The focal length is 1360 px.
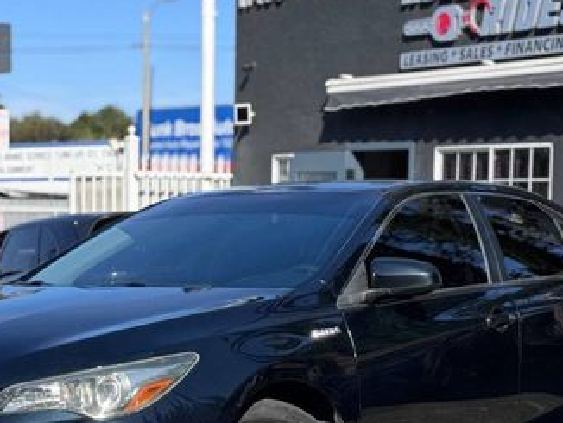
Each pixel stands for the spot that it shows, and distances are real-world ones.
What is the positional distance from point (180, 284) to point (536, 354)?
1743 millimetres

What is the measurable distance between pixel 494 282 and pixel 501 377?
45 centimetres

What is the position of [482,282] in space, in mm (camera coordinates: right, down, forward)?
(904, 319, 6108)

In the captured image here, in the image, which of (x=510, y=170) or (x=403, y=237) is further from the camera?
(x=510, y=170)

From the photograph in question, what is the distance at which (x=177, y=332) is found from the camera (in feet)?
15.7

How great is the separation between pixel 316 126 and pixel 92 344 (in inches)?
493

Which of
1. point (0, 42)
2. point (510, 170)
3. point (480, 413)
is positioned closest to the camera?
point (480, 413)

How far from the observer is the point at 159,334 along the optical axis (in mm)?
4749

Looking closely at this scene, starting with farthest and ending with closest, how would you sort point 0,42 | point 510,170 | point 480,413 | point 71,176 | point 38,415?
point 0,42 → point 71,176 → point 510,170 → point 480,413 → point 38,415

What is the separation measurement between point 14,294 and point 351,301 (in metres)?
1.43

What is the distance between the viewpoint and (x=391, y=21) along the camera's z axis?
631 inches

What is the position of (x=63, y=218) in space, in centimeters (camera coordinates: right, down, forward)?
(-173, 5, 1072)

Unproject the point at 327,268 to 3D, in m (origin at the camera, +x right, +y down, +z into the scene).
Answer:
(0.18, 0.23, 5.45)

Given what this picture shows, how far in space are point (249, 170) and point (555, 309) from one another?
38.7 feet

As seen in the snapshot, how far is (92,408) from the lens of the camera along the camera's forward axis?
453cm

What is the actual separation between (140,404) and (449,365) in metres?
1.63

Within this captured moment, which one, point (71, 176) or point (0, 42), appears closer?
point (71, 176)

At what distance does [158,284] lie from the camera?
560cm

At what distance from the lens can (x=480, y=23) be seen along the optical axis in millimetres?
14904

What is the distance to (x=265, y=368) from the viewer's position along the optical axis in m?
4.88

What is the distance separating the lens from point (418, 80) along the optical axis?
15.2 m

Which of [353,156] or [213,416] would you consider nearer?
[213,416]

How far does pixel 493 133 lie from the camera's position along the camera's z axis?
48.5 ft
